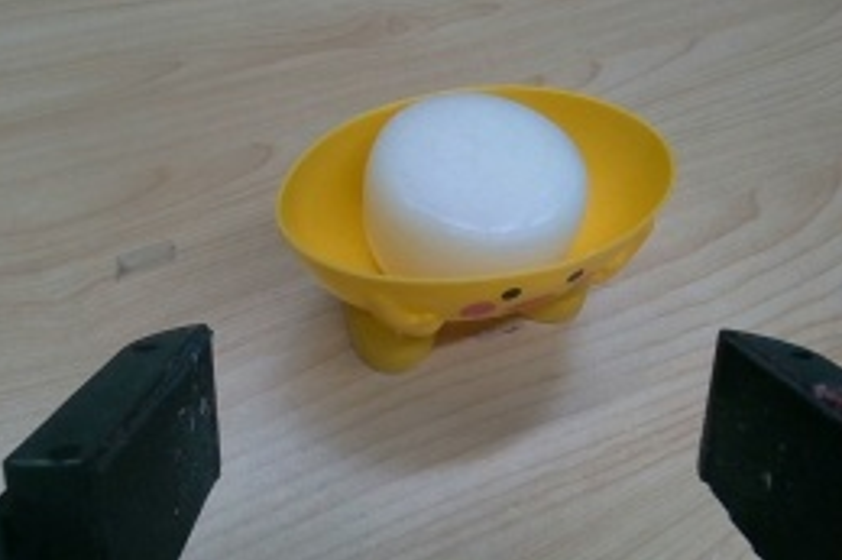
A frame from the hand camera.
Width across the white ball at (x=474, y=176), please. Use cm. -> 6.3
